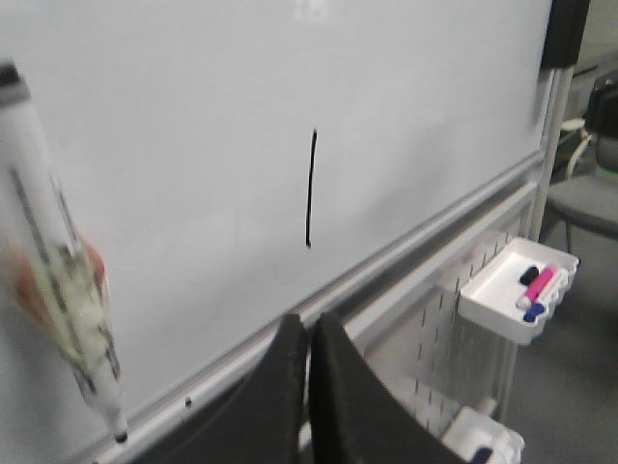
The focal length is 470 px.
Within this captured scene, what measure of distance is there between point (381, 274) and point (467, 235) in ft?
0.548

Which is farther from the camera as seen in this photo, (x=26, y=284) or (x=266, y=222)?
(x=266, y=222)

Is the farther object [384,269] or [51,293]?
[384,269]

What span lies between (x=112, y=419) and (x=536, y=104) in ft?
1.748

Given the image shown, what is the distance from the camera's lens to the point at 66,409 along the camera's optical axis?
18.5 centimetres

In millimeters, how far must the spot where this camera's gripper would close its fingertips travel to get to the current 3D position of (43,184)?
88

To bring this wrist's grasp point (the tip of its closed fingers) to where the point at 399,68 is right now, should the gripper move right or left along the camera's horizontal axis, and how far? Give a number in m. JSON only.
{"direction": "right", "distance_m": 0.057}

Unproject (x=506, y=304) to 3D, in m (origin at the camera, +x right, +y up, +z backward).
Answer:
(0.222, -0.103, -0.540)

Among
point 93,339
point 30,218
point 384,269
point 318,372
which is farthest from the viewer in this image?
point 384,269

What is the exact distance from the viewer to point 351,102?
272 millimetres

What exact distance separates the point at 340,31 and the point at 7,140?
6.75 inches

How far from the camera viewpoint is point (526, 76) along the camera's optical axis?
0.494m

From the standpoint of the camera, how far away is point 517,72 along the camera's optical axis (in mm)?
470

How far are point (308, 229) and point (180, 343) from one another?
9.4cm

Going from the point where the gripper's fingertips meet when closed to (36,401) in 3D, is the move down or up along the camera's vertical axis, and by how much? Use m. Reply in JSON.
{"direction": "down", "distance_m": 0.036}

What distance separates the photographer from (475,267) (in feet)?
1.809

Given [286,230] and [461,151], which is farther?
[461,151]

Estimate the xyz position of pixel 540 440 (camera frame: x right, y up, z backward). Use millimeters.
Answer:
(547, -540, -1141)

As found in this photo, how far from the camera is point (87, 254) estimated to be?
0.524ft

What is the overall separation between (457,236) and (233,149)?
32.2 cm

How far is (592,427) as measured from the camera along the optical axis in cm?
117.5

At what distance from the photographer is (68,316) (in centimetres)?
15.1

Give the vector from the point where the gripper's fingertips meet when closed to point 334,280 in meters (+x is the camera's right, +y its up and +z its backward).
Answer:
(0.017, -0.011, -0.193)

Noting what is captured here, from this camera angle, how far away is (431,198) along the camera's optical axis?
15.61 inches

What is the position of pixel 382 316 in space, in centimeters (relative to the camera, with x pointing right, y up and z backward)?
(5.7, -8.1, -37.1)

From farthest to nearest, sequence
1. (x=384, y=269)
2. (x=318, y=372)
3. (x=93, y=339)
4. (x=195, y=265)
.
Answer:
(x=384, y=269)
(x=195, y=265)
(x=93, y=339)
(x=318, y=372)

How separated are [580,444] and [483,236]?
0.915 m
